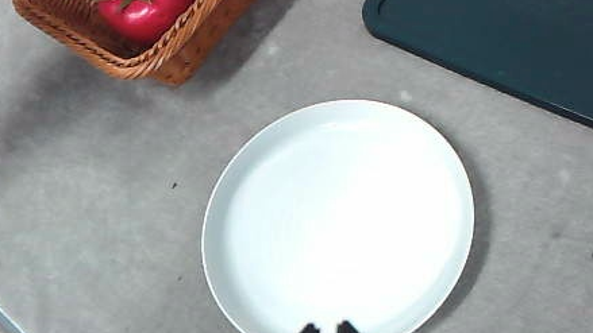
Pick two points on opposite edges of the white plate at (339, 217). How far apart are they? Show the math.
Real span ≈ 18.4 cm
Edges: (203, 229), (472, 229)
Span in pixels = 472 - 203 = 269 px
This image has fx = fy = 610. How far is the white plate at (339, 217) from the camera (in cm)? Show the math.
Depth = focal length * real span / span in pixels = 610 * 18.4 / 269 = 41.7 cm
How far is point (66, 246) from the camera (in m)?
0.476
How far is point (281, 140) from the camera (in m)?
0.449
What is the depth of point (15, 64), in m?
0.581
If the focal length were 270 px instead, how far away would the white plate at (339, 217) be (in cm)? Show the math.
Depth = focal length * real span / span in pixels = 270 * 18.4 / 269 = 18.5 cm
